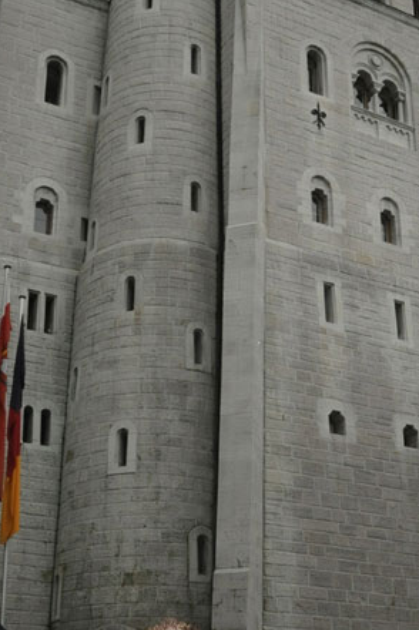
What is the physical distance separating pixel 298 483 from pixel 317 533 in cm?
135

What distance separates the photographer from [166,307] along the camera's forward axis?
26.6 metres

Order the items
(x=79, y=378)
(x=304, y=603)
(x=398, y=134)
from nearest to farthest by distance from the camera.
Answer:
(x=304, y=603)
(x=79, y=378)
(x=398, y=134)

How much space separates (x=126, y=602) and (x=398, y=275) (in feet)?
42.3

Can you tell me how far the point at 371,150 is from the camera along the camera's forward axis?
31.0 m

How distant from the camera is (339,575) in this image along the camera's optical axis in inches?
926

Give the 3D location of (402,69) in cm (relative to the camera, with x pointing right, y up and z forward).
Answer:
(660, 830, 3356)

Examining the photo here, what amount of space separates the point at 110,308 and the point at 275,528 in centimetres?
793

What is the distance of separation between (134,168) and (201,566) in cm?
1179

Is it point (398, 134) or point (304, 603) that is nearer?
point (304, 603)

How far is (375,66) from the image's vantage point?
33093 millimetres

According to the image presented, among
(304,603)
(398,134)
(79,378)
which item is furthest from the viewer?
(398,134)

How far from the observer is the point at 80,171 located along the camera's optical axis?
30.6m

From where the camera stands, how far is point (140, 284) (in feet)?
88.4

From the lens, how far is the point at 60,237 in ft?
96.6

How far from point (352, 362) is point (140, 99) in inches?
405

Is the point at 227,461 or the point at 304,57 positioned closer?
the point at 227,461

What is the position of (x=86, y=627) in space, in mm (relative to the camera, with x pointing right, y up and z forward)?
(-3052, -7709, 23098)

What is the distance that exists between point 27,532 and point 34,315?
20.8 feet

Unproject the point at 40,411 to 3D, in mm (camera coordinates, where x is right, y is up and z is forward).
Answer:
(-4725, -2721, 26944)

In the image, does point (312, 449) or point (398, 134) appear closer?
point (312, 449)

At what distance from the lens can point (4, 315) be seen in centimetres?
2297

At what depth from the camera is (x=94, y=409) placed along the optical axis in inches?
1015
